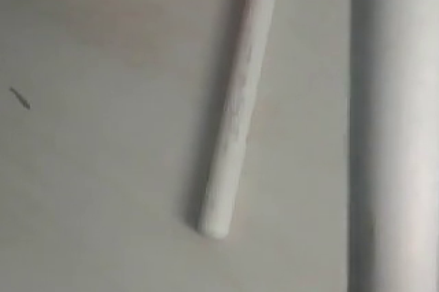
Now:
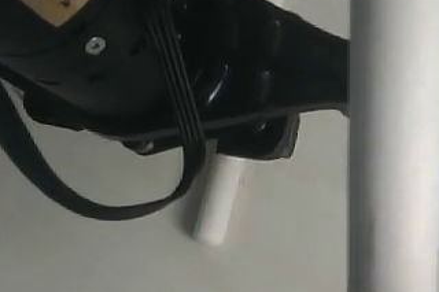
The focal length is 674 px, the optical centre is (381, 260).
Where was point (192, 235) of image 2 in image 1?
[196, 227]
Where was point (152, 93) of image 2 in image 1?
moved
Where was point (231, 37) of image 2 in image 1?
moved
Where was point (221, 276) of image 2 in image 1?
[226, 267]
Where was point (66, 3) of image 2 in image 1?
moved
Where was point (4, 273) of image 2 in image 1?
[11, 273]
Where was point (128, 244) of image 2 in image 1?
[132, 239]
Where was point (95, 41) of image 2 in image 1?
moved
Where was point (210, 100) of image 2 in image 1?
moved
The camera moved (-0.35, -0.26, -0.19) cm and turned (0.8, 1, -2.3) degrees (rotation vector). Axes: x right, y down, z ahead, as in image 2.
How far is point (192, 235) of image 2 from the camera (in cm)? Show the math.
Match in image 1: (196, 227)
Lens distortion: small
Without the rotation = (196, 227) rotated by (-0.8, -1, 2.3) degrees = (185, 229)
Parallax in x = 185 - 192 = -7 px, too small to triangulate
Estimated depth ≈ 32.9 cm
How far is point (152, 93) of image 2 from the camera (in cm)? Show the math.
Match in image 1: it moved, so can't triangulate
Estimated depth ≈ 20.6 cm
